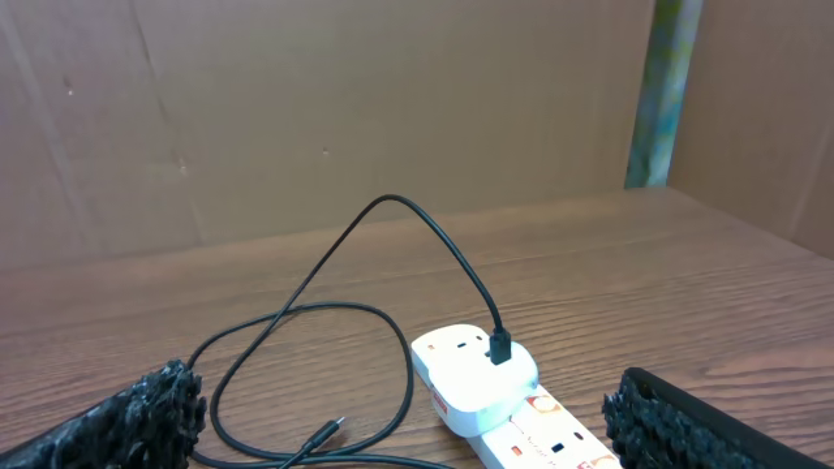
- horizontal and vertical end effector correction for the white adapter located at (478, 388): 4 centimetres right, 13 centimetres down
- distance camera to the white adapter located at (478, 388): 27 centimetres
